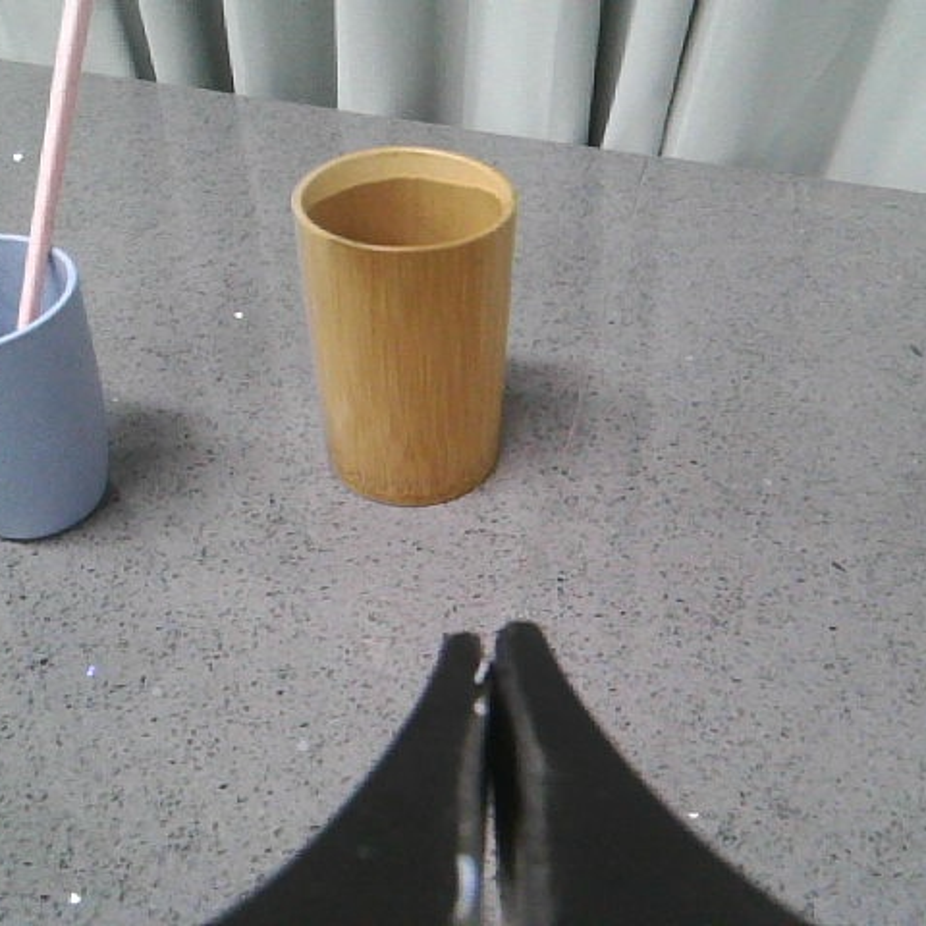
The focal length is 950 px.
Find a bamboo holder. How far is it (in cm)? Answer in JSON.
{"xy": [404, 226], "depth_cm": 39.3}
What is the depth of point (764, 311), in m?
0.536
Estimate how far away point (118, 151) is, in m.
0.644
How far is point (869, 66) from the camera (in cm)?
63.7
